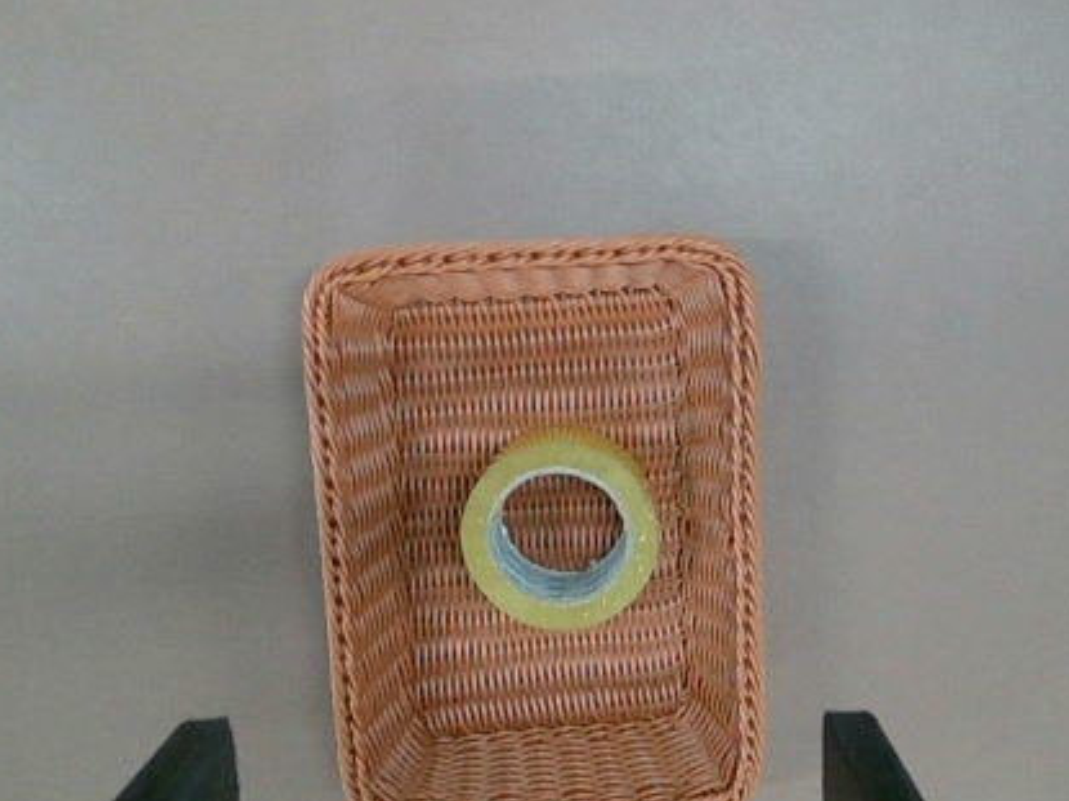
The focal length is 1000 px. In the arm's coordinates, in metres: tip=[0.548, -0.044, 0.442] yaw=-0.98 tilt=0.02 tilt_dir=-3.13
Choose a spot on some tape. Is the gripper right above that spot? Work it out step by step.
Tape: at (560, 614)
Spot straight below the gripper: (579, 372)
Gap right in the image: about -0.012 m
Gap up in the image: about -0.133 m
Image right, in the arm's axes = (cos(yaw), sin(yaw)) = (cos(-0.98), sin(-0.98)) = (0.557, -0.830)
Image up, in the arm's axes = (-sin(yaw), cos(yaw)) = (0.830, 0.557)
Move = gap right * image right + gap up * image up = -0.012 * (0.557, -0.830) + (-0.133) * (0.830, 0.557) = (-0.117, -0.064) m
Goal = tip + move = (0.548, -0.044) + (-0.117, -0.064) = (0.431, -0.108) m
Distance to move = sqrt((-0.117)^2 + (-0.064)^2) = 0.133 m
Lined up (within 0.02 m)? 0.133 >= 0.02, so no
